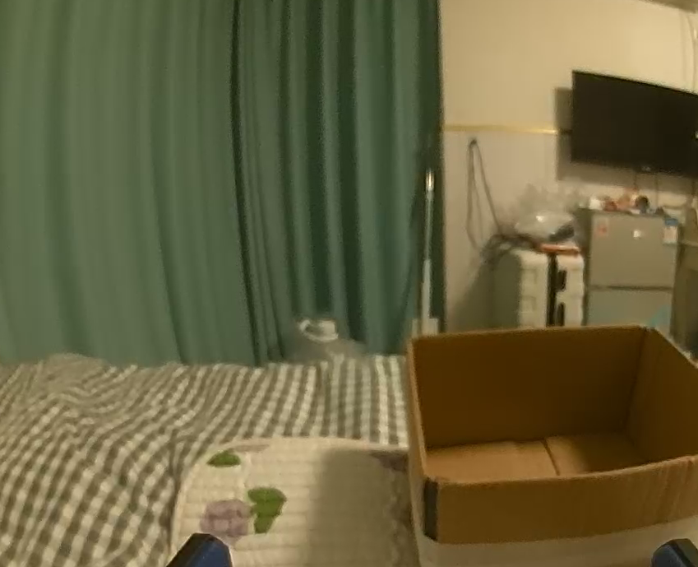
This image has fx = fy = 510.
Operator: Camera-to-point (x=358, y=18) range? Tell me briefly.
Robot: Around 2.10 m.
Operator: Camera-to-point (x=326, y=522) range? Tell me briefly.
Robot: Around 0.34 m.
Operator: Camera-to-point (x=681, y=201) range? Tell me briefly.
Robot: Around 2.00 m.
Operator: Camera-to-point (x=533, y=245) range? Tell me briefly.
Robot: Around 1.87 m.
